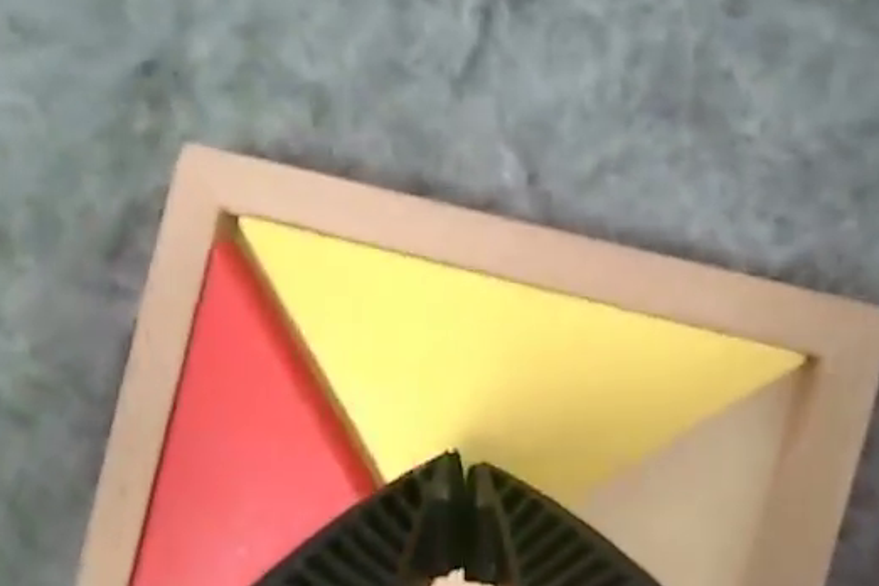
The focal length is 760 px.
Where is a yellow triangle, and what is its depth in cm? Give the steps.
Position in the image: (561, 389)
Opposite edges: (479, 460), (522, 285)
Size in pixels = √((522 - 479)² + (460 - 285)²) = 180 px
Actual size ≈ 3.0 cm
Depth = focal length × actual size / size in pixels = 760 × 3.0 / 180 = 12.7 cm
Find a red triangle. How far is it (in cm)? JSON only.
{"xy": [261, 467], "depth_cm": 12.5}
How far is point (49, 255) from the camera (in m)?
0.139
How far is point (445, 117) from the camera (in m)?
0.134
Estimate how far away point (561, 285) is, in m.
0.124
